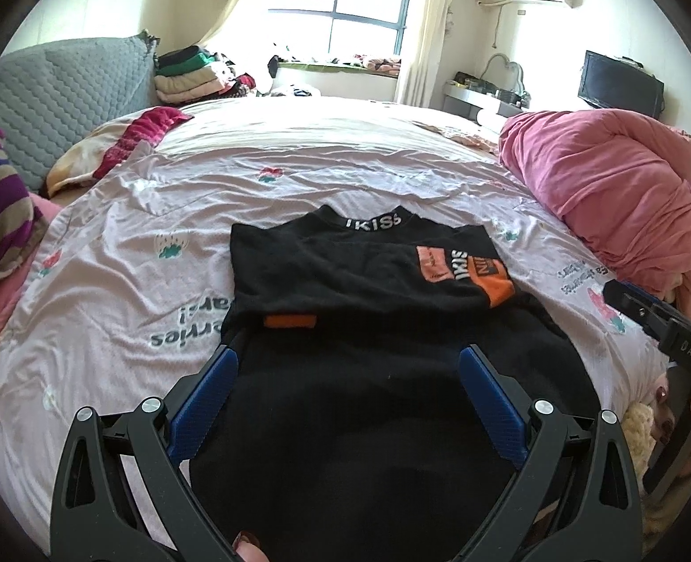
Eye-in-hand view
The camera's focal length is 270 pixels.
The z-distance from the camera to the surface at (157,132) is 26.7 in.
Relative to the camera, the surface at (423,394) sits at a depth of 8.4 in.
The depth of the surface at (474,64) is 89.3 in.
